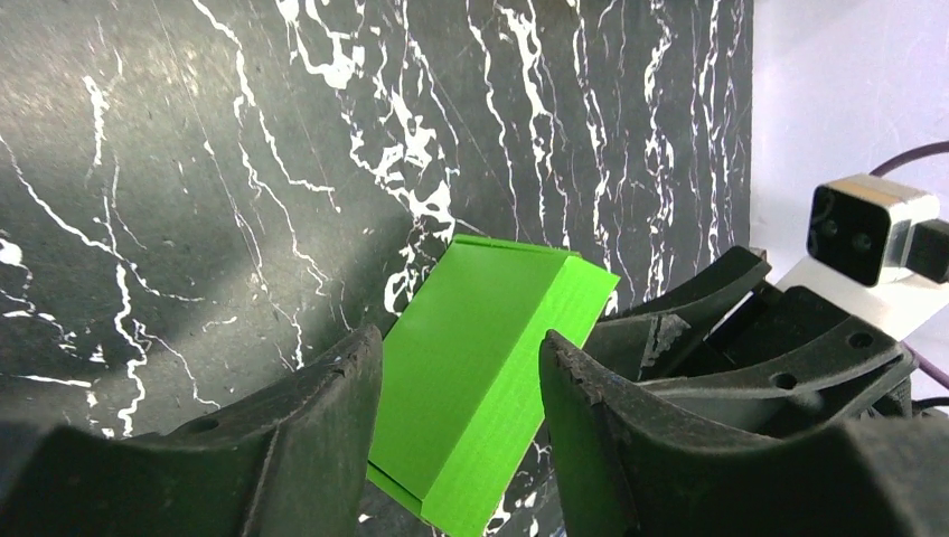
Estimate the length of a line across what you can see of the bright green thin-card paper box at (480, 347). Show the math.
Actual size: about 12.3 cm
Endpoints: (398, 501), (535, 246)
Apparent size = sqrt((535 - 398)^2 + (501 - 246)^2) = 289 px
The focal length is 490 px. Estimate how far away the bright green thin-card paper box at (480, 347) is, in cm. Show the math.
Distance from the camera = focal length * actual size / apparent size = 490 * 12.3 / 289 = 20.9 cm
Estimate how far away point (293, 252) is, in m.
0.21
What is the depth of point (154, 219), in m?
0.17
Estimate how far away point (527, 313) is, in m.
0.21
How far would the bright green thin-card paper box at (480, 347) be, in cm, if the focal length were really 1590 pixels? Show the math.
Distance from the camera = focal length * actual size / apparent size = 1590 * 12.3 / 289 = 67.7 cm
